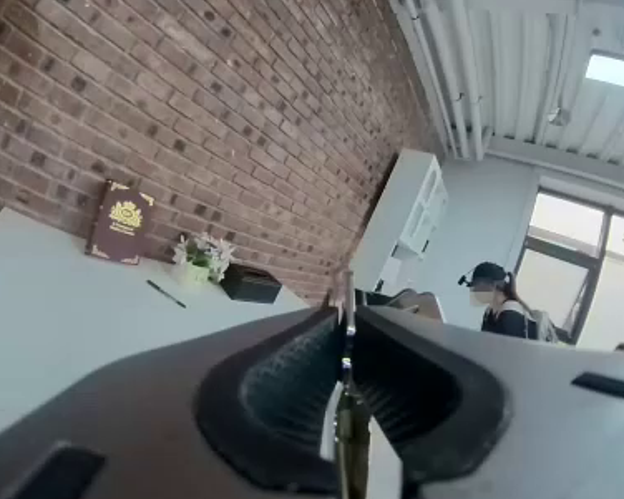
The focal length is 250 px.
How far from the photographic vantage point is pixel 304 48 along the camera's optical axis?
2.769 ft

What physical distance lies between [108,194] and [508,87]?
280.7 centimetres

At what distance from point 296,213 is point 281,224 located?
0.102m

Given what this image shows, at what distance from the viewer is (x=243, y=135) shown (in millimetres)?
882

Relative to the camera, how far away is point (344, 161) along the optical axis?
4.461ft

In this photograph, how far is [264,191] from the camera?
107.9 centimetres

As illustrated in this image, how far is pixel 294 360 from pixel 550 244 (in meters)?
3.322

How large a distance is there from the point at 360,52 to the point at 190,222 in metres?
1.213

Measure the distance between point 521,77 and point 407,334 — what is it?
2.541 metres

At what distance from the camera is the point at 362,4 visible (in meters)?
0.886

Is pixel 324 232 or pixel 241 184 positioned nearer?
pixel 241 184

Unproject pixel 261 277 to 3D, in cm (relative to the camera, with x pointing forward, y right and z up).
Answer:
(101.8, -20.0, -11.5)

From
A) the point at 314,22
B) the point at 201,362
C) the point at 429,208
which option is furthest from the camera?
the point at 429,208

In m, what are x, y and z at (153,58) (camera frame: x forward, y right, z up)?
(0.545, -0.501, 0.529)

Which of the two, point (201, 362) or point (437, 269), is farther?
point (437, 269)

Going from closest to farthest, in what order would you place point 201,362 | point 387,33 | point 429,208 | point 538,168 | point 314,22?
point 201,362 < point 314,22 < point 387,33 < point 429,208 < point 538,168

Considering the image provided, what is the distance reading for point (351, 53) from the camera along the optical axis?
1014 mm

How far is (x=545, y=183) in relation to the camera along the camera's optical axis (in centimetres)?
208.2

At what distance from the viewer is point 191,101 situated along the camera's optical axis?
2.281ft

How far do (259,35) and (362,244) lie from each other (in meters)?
1.379

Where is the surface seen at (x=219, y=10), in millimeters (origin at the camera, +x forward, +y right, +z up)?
(568, -342, 762)

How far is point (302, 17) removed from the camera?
0.754 meters
